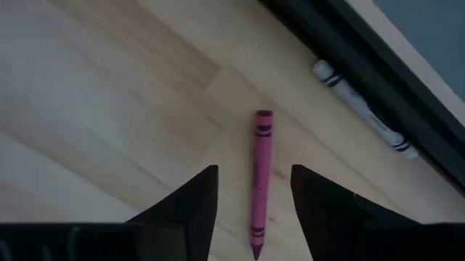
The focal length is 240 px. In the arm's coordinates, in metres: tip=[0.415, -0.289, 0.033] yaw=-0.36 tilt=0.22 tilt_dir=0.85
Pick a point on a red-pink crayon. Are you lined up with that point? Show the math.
Red-pink crayon: at (264, 123)
Spot straight below the gripper: (249, 156)
Gap right in the image ≈ 0.007 m
Gap up in the image ≈ 0.020 m
Image right, in the arm's axes = (cos(yaw), sin(yaw)) = (cos(-0.36), sin(-0.36)) = (0.936, -0.352)
Image up, in the arm's axes = (-sin(yaw), cos(yaw)) = (0.352, 0.936)
Move = gap right · image right + gap up · image up = 0.007 · (0.936, -0.352) + 0.020 · (0.352, 0.936) = (0.014, 0.016) m
Target = tip + move = (0.415, -0.289) + (0.014, 0.016) = (0.429, -0.273) m
Length of the move = √(0.014² + 0.016²) = 0.021 m
Lined up (within 0.02 m)? 0.021 ≥ 0.02, so no
